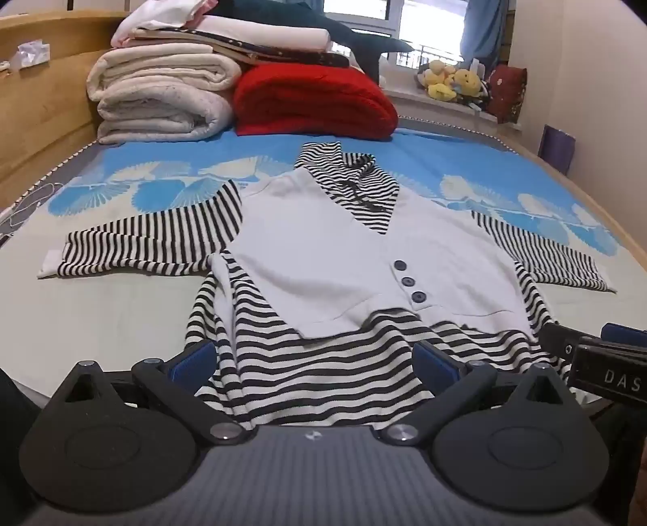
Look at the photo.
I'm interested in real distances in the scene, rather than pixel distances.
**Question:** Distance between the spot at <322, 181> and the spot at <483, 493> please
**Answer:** 64.1 centimeters

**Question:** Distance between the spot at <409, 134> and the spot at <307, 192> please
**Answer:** 75.5 centimeters

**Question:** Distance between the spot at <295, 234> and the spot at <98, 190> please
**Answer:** 53.9 centimeters

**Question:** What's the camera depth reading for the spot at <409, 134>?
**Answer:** 109.8 centimeters

